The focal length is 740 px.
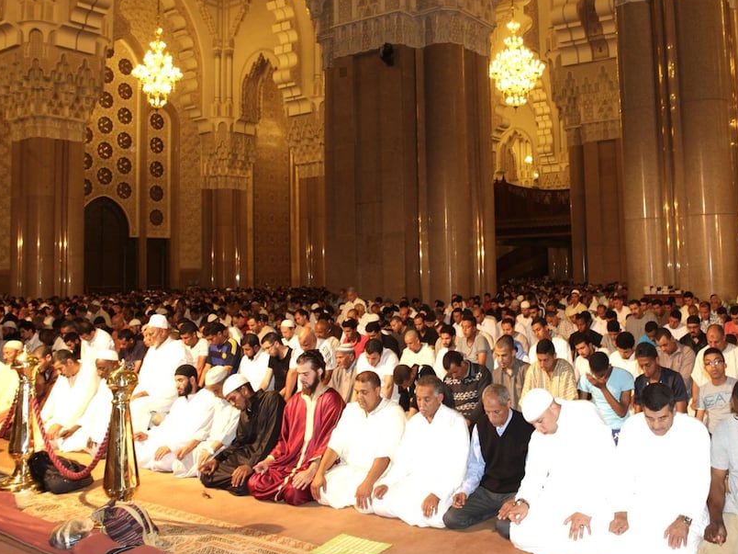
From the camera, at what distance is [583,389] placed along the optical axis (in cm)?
564

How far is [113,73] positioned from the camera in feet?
76.3

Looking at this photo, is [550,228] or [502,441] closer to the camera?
[502,441]

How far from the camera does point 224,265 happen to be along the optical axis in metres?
23.1

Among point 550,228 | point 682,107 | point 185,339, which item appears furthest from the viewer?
point 550,228

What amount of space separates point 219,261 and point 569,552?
20193mm

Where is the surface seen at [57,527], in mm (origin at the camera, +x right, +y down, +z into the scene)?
(-1675, 1356, 4155)

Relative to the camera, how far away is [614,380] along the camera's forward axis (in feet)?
17.2

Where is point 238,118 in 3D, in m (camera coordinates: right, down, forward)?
(-3.96, -4.82, 22.93)

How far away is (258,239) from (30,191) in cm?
1044

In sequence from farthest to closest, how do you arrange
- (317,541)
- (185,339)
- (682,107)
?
1. (682,107)
2. (185,339)
3. (317,541)

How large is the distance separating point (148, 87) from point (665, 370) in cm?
1540

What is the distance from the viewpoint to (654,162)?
995cm

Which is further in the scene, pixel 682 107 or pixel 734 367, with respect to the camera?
pixel 682 107

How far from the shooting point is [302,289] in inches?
658

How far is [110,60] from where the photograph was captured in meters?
23.1

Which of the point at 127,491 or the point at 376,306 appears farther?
the point at 376,306

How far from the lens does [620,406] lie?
5.11m

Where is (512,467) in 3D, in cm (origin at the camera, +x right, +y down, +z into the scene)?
(90, 119, 455)

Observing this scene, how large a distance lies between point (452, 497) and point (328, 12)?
10.4 metres

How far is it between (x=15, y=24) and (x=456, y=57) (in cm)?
879

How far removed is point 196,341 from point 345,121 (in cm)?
601

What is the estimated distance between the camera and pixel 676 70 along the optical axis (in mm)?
9772
